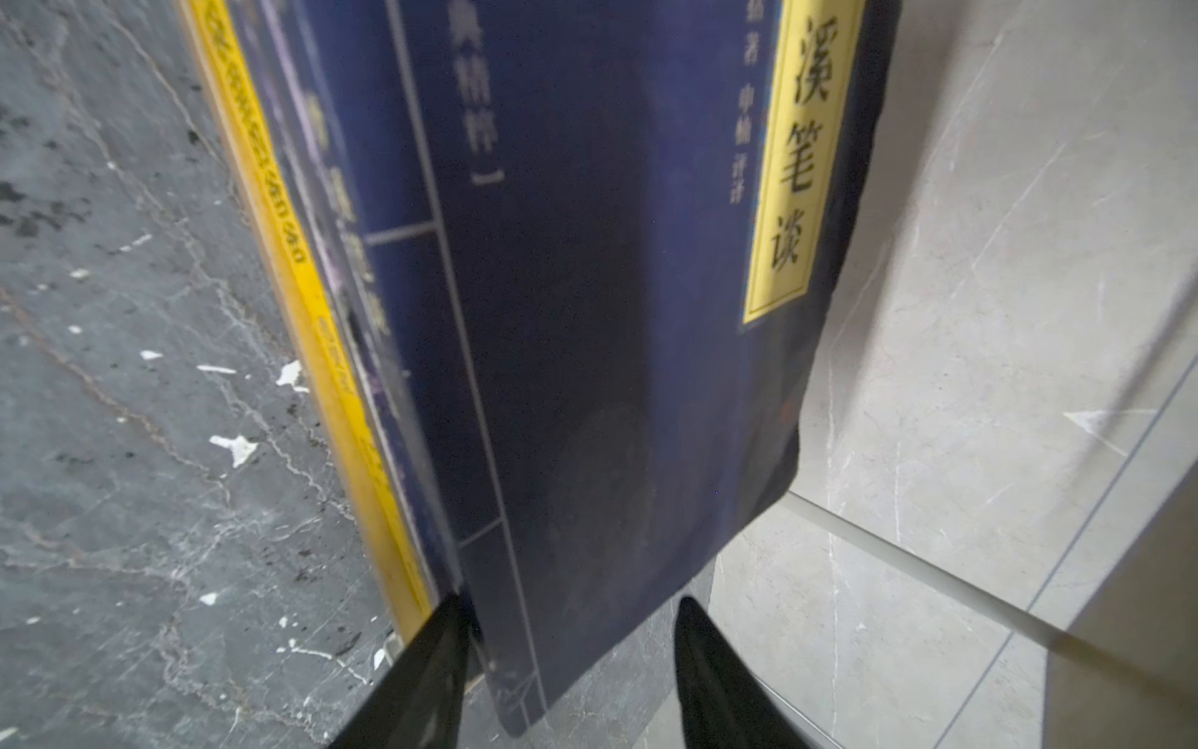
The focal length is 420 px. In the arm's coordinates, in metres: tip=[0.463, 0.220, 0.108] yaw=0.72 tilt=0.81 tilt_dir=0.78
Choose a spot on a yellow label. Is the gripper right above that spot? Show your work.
Yellow label: at (796, 196)
Spot straight below the gripper: (395, 442)
Error right in the image ≈ 0.066 m
Error up in the image ≈ 0.081 m
Image right, in the arm's axes = (cos(yaw), sin(yaw)) = (cos(0.72), sin(0.72)) = (0.752, 0.659)
Image up, in the arm's axes = (-sin(yaw), cos(yaw)) = (-0.659, 0.752)
Move = error right × image right + error up × image up = 0.066 × (0.752, 0.659) + 0.081 × (-0.659, 0.752) = (-0.004, 0.104) m
Target = tip + move = (0.463, 0.220) + (-0.004, 0.104) = (0.459, 0.324) m
Length of the move = √((-0.004)² + 0.104²) = 0.104 m
Lined up (within 0.02 m)? 0.104 ≥ 0.02, so no
